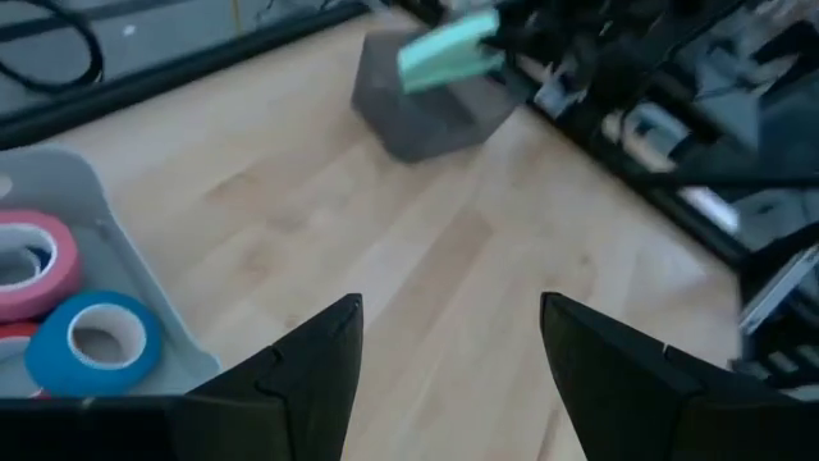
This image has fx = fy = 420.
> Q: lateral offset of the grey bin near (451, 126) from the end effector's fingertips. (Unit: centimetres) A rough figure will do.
3 cm right
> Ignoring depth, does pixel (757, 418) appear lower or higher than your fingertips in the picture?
lower
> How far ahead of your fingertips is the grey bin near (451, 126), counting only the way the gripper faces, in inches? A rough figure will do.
approximately 15 in
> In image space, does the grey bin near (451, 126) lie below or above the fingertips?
above
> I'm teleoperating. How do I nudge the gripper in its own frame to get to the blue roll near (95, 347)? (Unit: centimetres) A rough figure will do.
22 cm left; 11 cm down; 13 cm forward
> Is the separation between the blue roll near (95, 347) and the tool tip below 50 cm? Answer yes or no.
yes
